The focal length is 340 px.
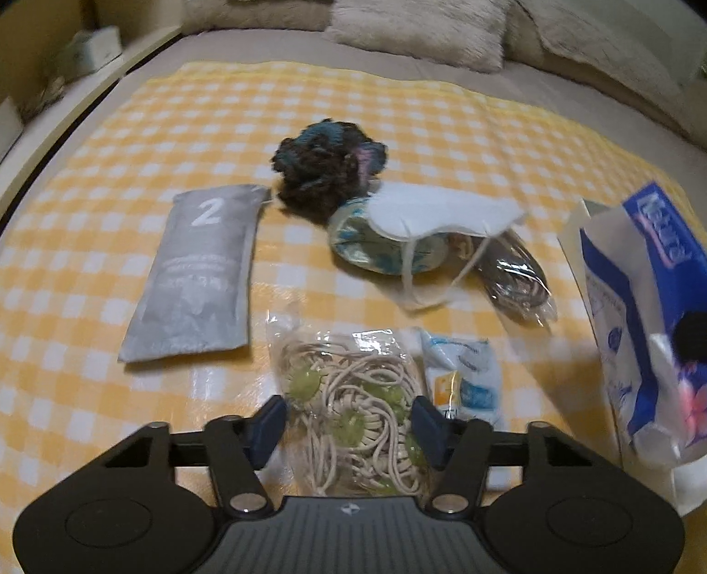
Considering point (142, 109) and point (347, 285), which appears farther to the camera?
point (142, 109)

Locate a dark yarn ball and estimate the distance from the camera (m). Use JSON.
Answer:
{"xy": [327, 172], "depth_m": 0.239}

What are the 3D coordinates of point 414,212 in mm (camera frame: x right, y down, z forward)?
(38, -48, 213)

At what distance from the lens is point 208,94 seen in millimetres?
374

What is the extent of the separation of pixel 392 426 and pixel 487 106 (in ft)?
1.646

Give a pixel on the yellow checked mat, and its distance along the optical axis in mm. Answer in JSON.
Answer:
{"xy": [121, 127], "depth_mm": 316}

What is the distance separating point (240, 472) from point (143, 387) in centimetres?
13.3

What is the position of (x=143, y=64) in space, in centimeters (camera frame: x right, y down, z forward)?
(-39.0, -43.8, 45.6)

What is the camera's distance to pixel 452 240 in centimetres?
22.9

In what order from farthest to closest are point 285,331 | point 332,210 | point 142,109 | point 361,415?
point 142,109 > point 332,210 > point 285,331 > point 361,415

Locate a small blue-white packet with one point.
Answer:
(465, 374)

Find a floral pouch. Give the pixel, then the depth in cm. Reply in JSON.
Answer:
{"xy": [373, 250], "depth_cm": 22.5}

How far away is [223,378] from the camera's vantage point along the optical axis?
6.86 inches

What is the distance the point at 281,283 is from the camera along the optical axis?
0.220 m

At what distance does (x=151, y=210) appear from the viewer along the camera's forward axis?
0.795 ft

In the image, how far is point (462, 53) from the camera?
0.526 m

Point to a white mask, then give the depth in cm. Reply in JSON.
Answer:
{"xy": [442, 209], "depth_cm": 22.1}

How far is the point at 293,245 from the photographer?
24.1cm

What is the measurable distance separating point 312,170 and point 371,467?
0.646 ft

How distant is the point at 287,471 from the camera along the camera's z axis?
0.151 metres

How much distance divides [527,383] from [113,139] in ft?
1.558
